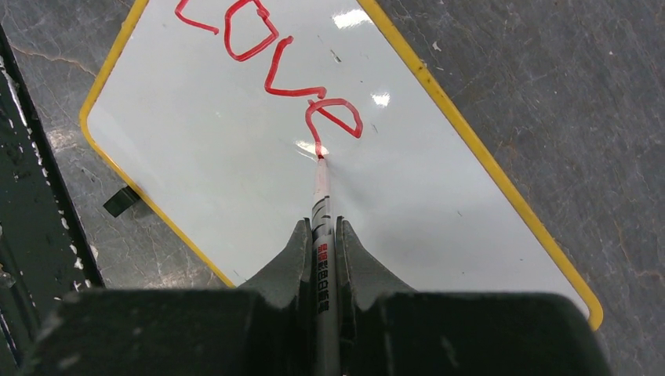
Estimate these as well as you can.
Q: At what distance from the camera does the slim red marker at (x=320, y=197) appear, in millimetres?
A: 160
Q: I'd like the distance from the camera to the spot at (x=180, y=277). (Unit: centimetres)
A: 27.9
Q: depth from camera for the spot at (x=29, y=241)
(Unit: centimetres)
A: 25.3
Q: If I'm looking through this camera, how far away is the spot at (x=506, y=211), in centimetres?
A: 16.7
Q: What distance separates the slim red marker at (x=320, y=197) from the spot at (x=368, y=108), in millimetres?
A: 50
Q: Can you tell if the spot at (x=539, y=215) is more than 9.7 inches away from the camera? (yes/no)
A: Yes.
